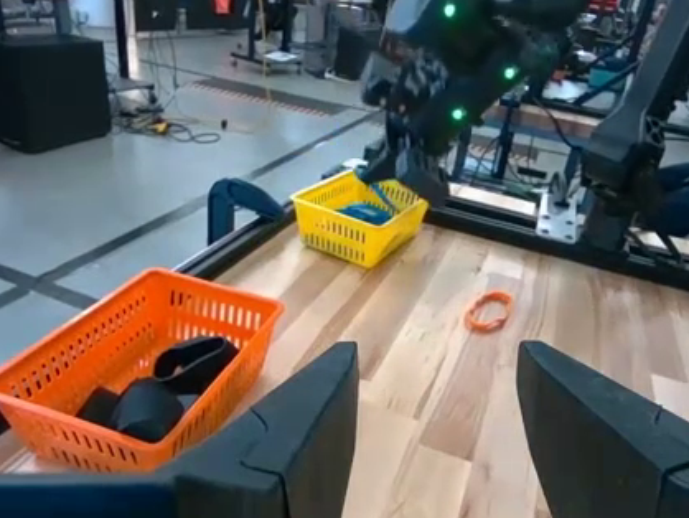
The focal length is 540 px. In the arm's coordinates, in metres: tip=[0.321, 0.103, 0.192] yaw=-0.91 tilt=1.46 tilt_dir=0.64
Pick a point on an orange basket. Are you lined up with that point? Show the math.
Orange basket: at (65, 370)
Where the gripper would land if it went straight down: below the image
Offset right in the image ≈ -0.197 m
Offset up in the image ≈ 0.177 m
Image right, in the arm's axes = (cos(yaw), sin(yaw)) = (cos(-0.91), sin(-0.91)) = (0.614, -0.790)
Image up, in the arm's axes = (-sin(yaw), cos(yaw)) = (0.790, 0.614)
Move = offset right · image right + offset up · image up = -0.197 · (0.614, -0.790) + 0.177 · (0.790, 0.614) = (0.019, 0.264) m
Goal = tip + move = (0.321, 0.103) + (0.019, 0.264) = (0.340, 0.367) m
Length of the move = √(0.019² + 0.264²) = 0.265 m
Lined up (within 0.02 m)? 0.265 ≥ 0.02, so no
